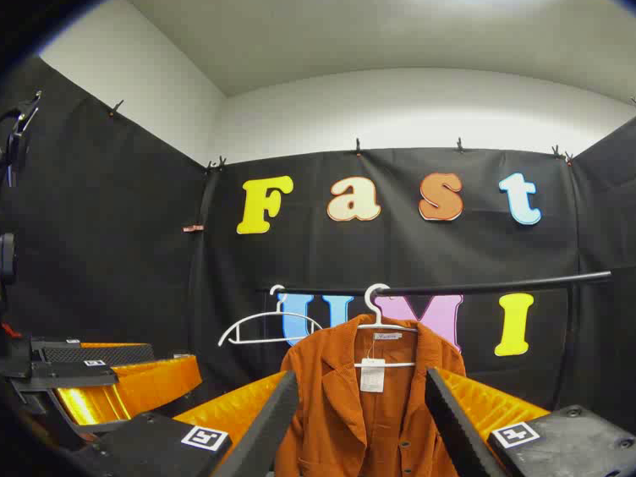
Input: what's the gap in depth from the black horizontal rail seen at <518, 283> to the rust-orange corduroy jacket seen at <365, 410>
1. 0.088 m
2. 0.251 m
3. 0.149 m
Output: 3.
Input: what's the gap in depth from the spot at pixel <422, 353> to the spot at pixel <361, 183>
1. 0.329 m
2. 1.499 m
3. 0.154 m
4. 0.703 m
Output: 4.
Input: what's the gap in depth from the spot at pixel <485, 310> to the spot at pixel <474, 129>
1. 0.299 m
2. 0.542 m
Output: 2.
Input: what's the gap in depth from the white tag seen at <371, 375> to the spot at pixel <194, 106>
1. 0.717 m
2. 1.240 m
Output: 2.
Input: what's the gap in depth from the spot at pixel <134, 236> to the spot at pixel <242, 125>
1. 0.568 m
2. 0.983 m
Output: 2.
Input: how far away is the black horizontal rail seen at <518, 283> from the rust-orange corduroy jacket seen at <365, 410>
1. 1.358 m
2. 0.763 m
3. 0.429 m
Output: 3.
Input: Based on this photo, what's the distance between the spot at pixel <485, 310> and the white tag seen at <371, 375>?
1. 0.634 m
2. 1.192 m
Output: 1.
